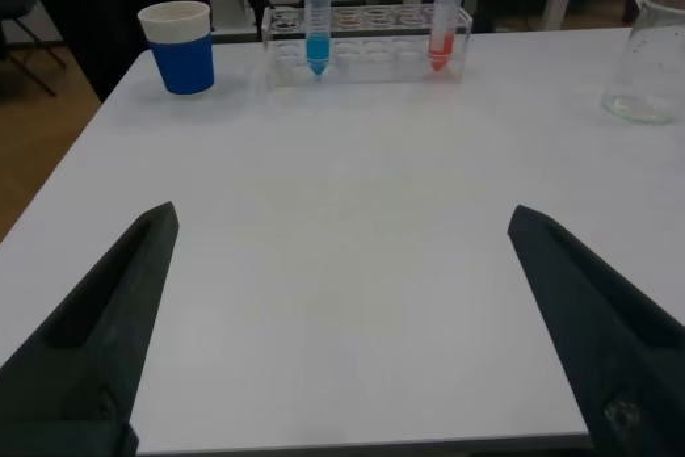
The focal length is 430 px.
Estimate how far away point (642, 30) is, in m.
0.390
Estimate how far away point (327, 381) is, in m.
0.234
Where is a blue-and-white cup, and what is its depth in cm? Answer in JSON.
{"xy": [188, 65], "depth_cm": 47.2}
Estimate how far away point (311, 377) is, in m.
0.236
